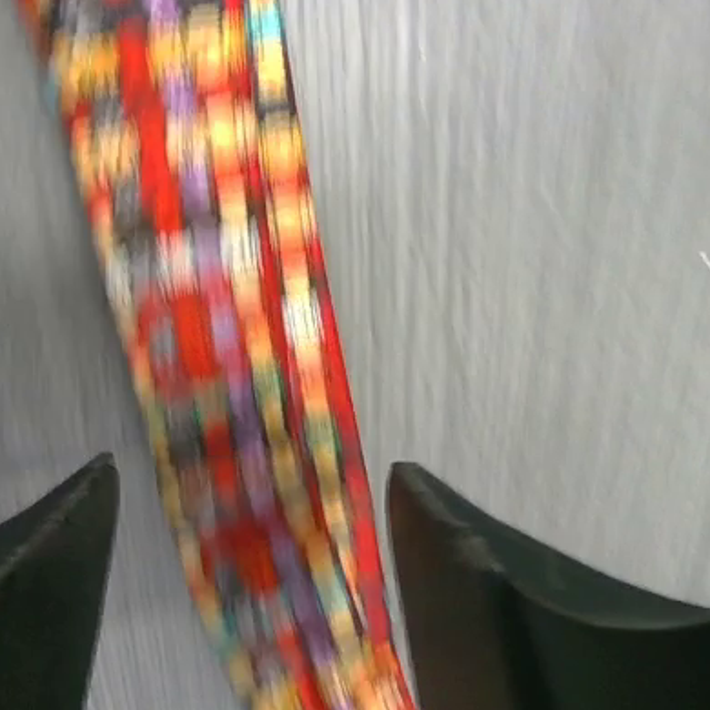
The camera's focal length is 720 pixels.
how far till the fingertips are even with the woven strap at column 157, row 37
=> 4.7 centimetres
How big is the sideways gap from the hand to the woven strap, and which way?
=> left 1.7 centimetres
